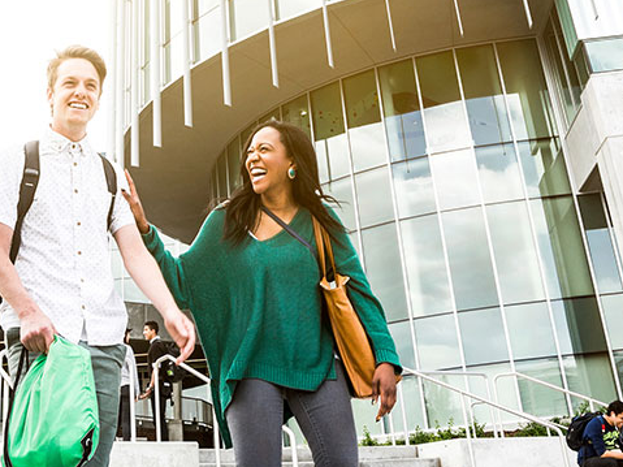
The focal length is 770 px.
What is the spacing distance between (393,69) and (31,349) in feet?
51.6

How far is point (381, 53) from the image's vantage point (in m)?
17.1

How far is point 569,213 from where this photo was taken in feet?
49.3

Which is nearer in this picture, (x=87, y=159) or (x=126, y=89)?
(x=87, y=159)

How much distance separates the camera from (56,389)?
6.91ft

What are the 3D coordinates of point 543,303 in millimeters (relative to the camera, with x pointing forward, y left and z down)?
(14395, -4463, 1361)

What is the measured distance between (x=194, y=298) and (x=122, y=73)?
17976mm

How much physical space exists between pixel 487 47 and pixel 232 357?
15.3 metres

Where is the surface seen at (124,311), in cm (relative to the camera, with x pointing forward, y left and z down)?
(273, 63, 26)

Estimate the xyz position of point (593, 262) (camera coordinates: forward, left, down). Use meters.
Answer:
(14.57, -5.56, 0.57)

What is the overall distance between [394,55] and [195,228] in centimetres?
1087

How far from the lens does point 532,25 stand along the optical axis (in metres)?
15.7

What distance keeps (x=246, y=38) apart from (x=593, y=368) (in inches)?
382

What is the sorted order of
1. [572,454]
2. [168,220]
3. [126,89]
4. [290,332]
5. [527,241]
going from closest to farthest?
[290,332] < [572,454] < [527,241] < [126,89] < [168,220]

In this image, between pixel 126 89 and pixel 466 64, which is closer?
pixel 466 64

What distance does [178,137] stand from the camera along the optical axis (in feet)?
63.9

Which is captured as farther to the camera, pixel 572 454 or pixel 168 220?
pixel 168 220

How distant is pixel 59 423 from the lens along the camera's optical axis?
2050mm

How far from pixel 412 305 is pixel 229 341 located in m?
12.8

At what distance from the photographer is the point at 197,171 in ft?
70.6

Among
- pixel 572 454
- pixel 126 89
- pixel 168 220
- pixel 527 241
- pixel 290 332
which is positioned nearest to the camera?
pixel 290 332

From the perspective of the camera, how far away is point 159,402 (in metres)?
9.33

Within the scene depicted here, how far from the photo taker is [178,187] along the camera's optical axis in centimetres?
2240
